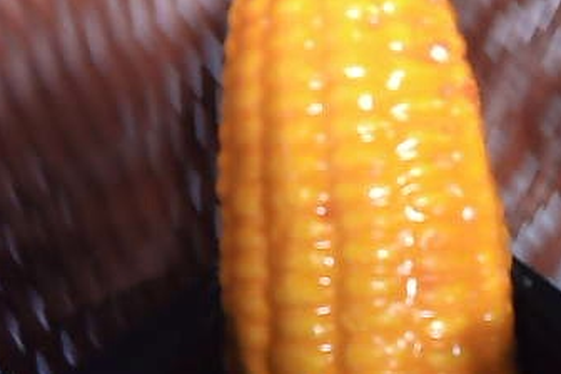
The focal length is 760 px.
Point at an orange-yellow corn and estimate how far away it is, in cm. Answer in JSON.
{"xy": [358, 232], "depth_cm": 10.4}
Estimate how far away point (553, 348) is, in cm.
10.4
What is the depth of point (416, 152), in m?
0.109
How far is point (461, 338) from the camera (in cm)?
10.5
